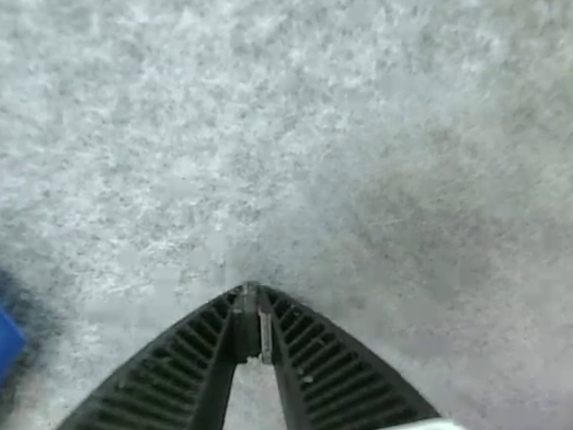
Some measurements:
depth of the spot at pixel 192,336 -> Roughly 4 in.
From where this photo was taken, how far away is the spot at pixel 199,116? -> Roughly 4 in.
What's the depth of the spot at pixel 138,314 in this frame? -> Its depth is about 5 in.
